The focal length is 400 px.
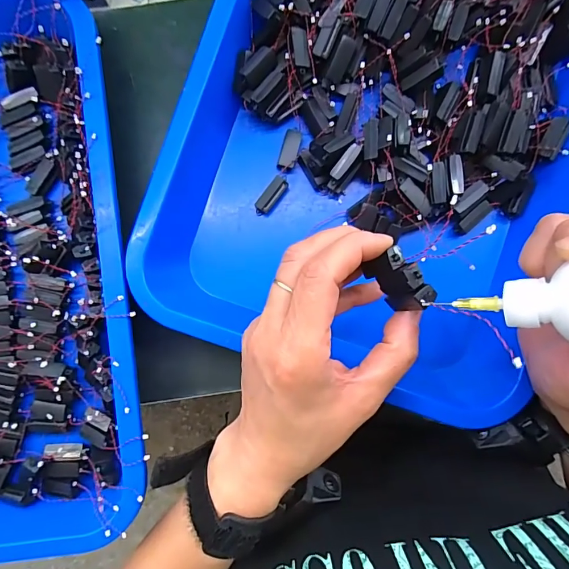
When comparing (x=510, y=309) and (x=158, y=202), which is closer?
(x=510, y=309)

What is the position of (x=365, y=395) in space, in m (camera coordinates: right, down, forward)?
(0.041, 0.056, 0.201)

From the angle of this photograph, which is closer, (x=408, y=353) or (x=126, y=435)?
(x=408, y=353)

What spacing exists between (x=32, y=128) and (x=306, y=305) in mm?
255

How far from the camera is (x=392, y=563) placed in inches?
8.63

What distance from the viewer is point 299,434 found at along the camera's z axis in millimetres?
199

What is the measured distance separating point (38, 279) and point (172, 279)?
99mm

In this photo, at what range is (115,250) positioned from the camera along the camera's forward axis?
0.256 metres

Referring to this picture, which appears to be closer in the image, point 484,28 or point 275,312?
point 275,312

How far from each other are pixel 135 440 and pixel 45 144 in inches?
8.62

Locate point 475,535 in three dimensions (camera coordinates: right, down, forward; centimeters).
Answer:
(11.0, 14.5, 23.1)

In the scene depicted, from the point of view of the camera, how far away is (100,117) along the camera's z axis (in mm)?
259

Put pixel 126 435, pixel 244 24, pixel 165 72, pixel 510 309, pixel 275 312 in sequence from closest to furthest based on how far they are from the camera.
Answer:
pixel 510 309 < pixel 275 312 < pixel 126 435 < pixel 244 24 < pixel 165 72

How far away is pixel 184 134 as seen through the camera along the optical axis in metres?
0.258

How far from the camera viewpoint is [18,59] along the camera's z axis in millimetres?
278

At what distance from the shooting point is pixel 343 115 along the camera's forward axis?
28.7 centimetres

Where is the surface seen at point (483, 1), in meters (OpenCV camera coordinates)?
(0.138, -0.197, 0.278)

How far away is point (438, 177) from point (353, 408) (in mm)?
162

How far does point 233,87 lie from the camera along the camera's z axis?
0.940ft

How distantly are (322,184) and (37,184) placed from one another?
0.206 meters

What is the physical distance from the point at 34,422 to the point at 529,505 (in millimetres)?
328

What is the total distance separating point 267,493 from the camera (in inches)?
8.56

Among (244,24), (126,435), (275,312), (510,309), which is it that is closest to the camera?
(510,309)
